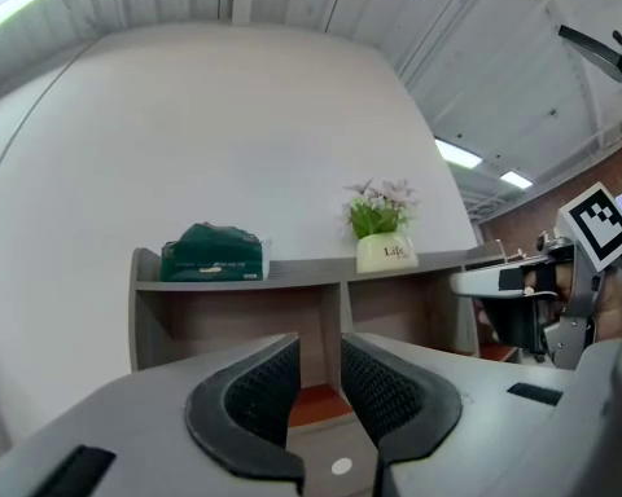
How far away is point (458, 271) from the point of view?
1.280 feet

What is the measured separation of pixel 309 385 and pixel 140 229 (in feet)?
1.594

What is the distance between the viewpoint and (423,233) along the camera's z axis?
1.789 ft

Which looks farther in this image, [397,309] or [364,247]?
[397,309]

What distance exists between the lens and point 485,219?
145.78 inches

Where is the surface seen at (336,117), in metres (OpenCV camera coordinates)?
(0.089, -0.467, 0.606)

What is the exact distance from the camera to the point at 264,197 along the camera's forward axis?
448 millimetres

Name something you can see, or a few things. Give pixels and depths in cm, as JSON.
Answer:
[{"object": "tissue pack", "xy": [213, 254], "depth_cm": 28.4}]

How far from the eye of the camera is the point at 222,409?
0.047 m

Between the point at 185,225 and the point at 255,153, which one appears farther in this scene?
the point at 255,153

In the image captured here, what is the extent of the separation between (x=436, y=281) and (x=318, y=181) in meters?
0.405

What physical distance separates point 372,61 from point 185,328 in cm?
158.4

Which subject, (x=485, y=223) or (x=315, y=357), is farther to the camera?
(x=485, y=223)

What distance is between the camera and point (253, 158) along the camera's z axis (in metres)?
0.471

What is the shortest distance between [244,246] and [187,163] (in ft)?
1.026

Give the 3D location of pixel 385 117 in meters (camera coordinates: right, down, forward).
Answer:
(0.314, -0.555, 0.694)

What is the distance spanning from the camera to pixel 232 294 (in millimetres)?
365

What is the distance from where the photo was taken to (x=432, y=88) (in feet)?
4.215
